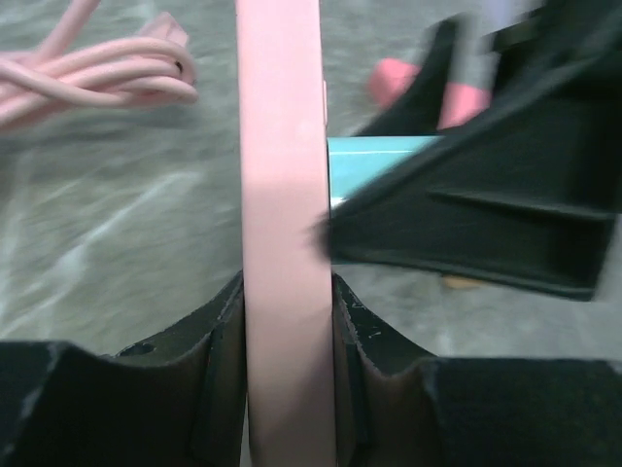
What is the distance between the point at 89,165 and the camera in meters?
0.216

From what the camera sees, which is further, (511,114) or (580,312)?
(580,312)

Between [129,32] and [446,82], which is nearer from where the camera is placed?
[446,82]

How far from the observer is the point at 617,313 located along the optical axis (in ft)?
1.485

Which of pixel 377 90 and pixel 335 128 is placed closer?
pixel 335 128

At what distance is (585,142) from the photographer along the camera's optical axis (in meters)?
0.104

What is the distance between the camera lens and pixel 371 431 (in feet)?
0.205

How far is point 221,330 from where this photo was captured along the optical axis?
0.089m

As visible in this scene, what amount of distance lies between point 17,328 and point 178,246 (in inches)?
3.29

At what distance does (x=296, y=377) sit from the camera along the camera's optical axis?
0.111 metres

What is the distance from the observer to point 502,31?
0.545 feet

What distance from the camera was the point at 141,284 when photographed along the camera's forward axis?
0.665 feet

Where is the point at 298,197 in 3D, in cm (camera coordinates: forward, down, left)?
(11.3, -1.2, 0.3)

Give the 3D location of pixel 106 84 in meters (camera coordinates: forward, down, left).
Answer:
(0.176, -0.071, 0.095)

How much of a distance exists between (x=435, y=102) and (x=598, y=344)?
0.386 metres

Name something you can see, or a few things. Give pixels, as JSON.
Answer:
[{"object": "pink coiled cable", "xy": [97, 78]}]

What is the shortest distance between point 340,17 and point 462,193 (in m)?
0.398

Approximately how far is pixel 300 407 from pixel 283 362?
0.014m
